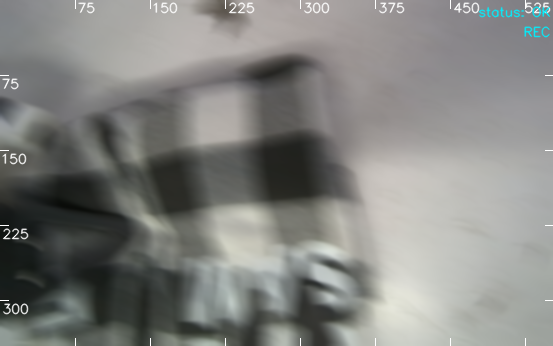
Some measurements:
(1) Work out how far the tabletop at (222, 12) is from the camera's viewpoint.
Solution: About 193 millimeters
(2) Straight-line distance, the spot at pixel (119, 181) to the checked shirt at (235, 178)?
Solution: About 95 millimeters
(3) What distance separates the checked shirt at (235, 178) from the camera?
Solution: About 174 millimeters
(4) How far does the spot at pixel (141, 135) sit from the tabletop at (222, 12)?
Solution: About 105 millimeters
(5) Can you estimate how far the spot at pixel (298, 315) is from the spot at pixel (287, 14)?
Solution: About 190 millimeters
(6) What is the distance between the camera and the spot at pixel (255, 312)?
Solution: About 84 millimeters
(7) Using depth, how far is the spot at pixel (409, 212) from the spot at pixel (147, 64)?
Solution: About 230 millimeters
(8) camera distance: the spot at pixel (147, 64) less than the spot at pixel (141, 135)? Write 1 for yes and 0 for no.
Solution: 0
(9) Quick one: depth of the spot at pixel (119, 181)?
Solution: About 199 millimeters
